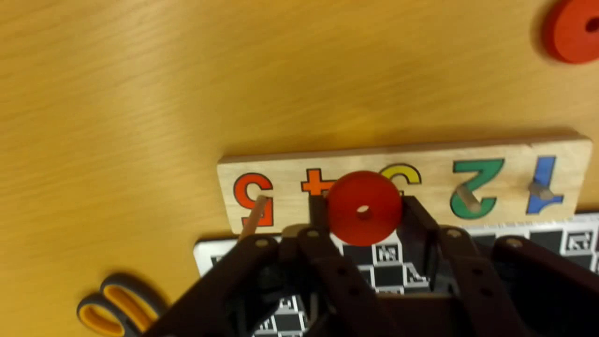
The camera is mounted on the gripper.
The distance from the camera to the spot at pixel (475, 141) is 206 millimetres.
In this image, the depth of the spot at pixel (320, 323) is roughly 87 millimetres.
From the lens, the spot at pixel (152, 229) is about 257 millimetres away.
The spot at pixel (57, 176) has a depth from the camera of 244 millimetres.
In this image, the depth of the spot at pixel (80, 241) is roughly 269 millimetres.
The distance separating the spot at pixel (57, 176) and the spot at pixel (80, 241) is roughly 57 millimetres.
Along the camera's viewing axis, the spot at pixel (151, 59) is 203 millimetres out.
